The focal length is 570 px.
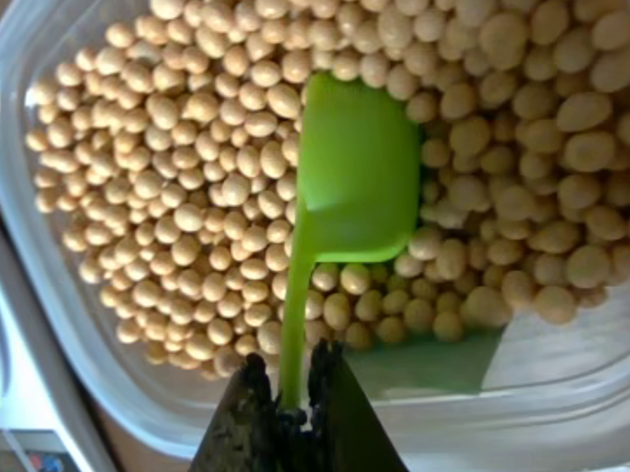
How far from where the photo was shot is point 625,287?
0.298 feet

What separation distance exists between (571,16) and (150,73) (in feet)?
0.293

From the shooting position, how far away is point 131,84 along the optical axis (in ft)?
0.428

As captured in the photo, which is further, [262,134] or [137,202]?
[137,202]

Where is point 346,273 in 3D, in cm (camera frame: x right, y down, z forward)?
(0.6, 0.8, 11.9)

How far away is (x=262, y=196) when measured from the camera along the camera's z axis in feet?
0.405

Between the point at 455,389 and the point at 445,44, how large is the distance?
6.0 cm

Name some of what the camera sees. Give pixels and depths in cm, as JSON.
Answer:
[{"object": "green scoop", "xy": [358, 167], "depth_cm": 10.5}, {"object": "beans", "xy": [174, 158], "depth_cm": 13.2}]

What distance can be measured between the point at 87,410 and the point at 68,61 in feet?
0.787

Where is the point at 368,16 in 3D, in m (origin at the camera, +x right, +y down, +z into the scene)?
(0.010, -0.040, 0.101)

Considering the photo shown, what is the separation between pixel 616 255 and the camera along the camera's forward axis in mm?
92

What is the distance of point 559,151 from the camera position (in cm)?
9.3

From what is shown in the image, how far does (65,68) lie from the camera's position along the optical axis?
0.134 m

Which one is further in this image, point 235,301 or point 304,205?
point 235,301

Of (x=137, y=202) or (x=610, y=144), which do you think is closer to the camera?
(x=610, y=144)

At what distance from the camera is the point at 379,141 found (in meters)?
0.104

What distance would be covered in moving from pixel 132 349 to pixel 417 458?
0.281 ft

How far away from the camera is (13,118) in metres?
0.141
